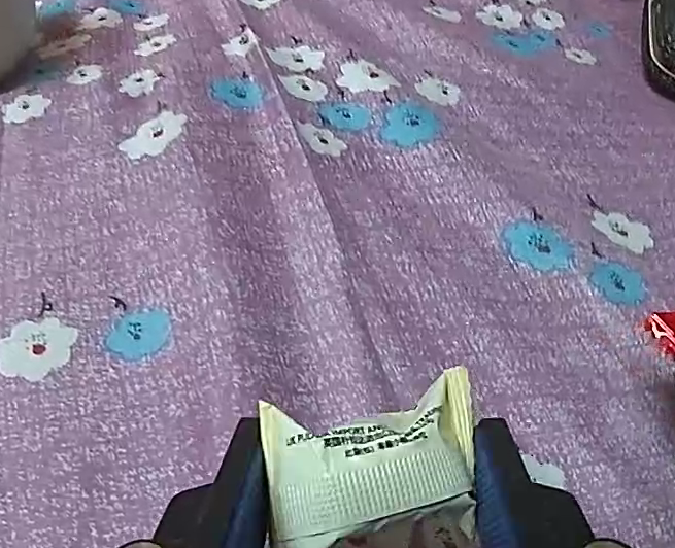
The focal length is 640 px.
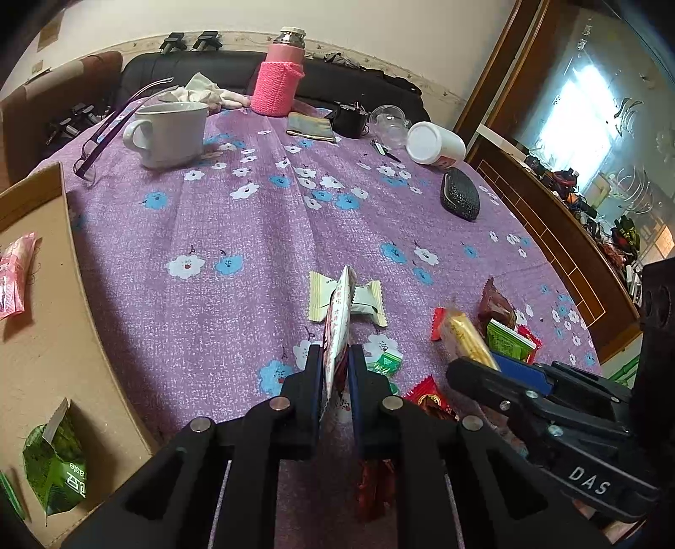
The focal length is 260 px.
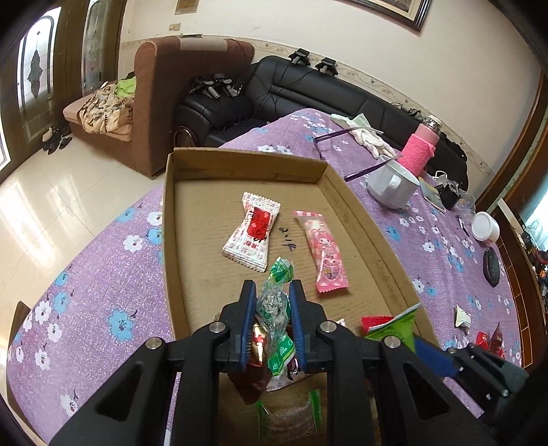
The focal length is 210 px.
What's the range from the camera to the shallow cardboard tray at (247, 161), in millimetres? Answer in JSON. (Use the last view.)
{"estimate_mm": 232}

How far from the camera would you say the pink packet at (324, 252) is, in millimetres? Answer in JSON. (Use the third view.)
{"estimate_mm": 184}

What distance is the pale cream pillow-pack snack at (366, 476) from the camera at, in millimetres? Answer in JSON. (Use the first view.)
{"estimate_mm": 102}

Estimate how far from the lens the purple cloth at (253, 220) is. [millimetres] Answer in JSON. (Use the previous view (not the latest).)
{"estimate_mm": 201}

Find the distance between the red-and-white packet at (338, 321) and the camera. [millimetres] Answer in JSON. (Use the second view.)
{"estimate_mm": 114}

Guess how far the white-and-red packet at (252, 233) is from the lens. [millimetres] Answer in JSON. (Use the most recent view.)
{"estimate_mm": 180}

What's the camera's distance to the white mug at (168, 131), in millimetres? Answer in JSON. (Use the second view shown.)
{"estimate_mm": 180}

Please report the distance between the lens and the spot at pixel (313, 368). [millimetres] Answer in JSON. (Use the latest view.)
{"estimate_mm": 65}

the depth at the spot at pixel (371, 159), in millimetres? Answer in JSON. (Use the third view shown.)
{"estimate_mm": 451}

